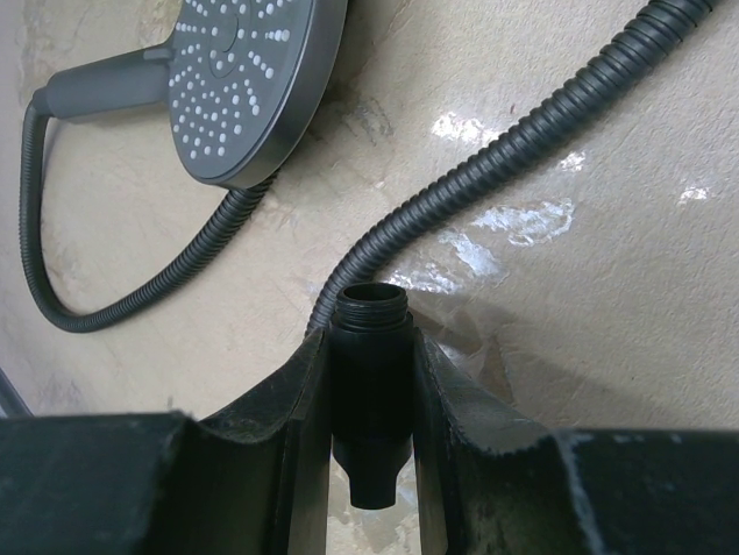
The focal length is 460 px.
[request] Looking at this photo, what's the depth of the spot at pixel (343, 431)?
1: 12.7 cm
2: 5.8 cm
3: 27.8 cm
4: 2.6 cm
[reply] 1
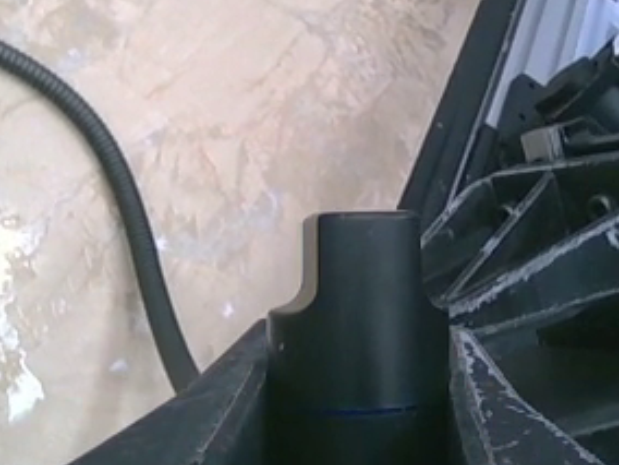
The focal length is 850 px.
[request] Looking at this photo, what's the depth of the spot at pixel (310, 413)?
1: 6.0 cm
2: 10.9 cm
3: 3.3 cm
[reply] 2
